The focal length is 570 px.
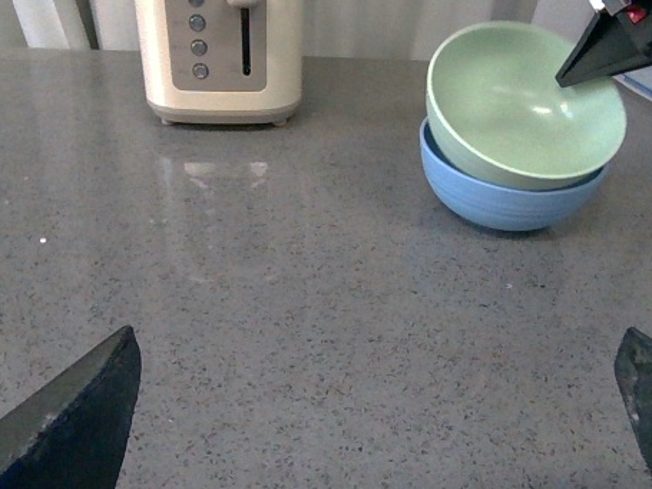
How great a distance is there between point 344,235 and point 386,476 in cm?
19.1

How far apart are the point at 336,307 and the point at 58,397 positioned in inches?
10.73

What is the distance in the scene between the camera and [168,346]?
12.36 inches

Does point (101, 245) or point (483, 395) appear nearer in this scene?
point (483, 395)

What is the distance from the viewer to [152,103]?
53.3 cm

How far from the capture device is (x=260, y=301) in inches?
13.72

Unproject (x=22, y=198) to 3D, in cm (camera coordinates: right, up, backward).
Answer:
(-23.3, 3.5, -43.3)

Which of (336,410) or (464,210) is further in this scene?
(464,210)

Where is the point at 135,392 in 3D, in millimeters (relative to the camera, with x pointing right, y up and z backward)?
(-33, -26, -100)

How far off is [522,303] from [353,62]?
49.5 centimetres

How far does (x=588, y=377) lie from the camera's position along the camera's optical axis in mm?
311

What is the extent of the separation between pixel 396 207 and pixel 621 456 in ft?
0.766

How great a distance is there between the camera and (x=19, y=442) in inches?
2.77

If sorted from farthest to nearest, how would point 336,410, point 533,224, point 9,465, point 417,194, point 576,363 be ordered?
point 417,194 → point 533,224 → point 576,363 → point 336,410 → point 9,465

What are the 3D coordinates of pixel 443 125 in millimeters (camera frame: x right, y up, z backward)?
(78, 79, -377)

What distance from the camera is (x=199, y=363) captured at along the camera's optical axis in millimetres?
304

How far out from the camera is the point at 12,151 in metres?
0.499

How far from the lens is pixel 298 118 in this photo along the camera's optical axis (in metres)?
0.586

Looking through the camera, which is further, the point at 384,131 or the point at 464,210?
the point at 384,131

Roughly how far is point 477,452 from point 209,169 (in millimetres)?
316

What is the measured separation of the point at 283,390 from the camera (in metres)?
0.293

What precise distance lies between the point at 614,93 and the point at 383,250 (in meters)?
0.199

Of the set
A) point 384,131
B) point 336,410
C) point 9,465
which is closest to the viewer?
point 9,465
